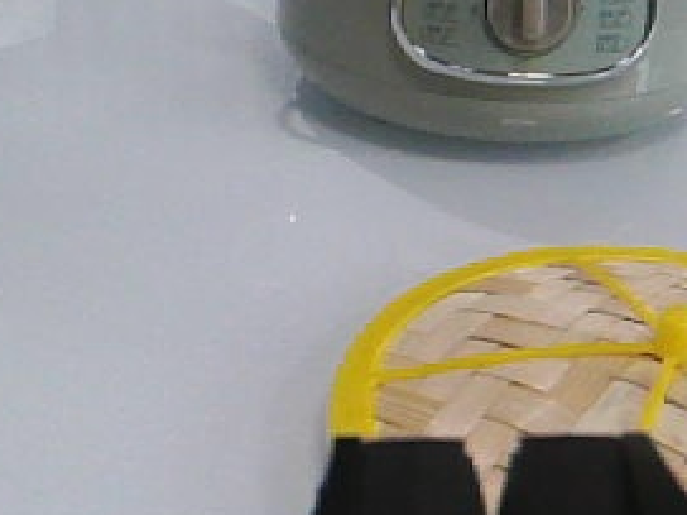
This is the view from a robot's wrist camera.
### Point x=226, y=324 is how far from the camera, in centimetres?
48.5 centimetres.

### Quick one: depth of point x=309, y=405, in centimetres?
It's roughly 44.0 centimetres from the lens.

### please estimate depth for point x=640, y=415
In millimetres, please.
Its depth is about 371 millimetres.

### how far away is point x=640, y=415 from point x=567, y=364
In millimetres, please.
I get 34 millimetres.

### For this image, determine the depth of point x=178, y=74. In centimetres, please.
71.3 centimetres or so.

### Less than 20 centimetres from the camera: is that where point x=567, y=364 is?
no

